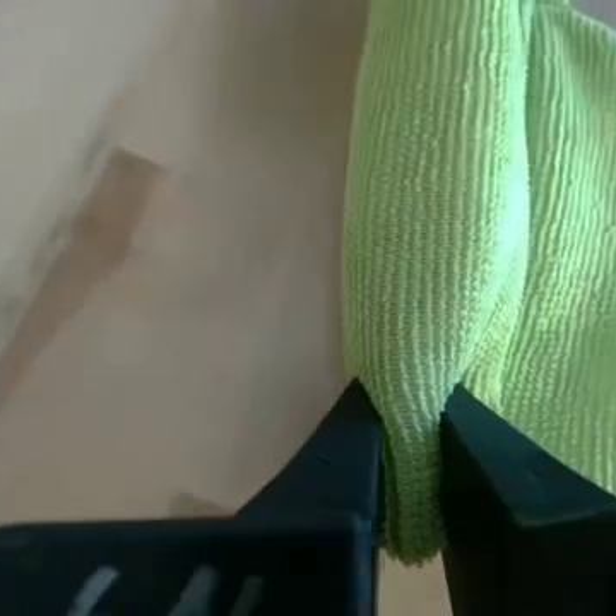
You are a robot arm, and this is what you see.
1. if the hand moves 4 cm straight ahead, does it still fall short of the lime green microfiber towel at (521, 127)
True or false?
False.
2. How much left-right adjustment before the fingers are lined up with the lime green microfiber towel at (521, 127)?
The horizontal offset in the image from the tool tip to the lime green microfiber towel at (521, 127) is 2.5 cm right.
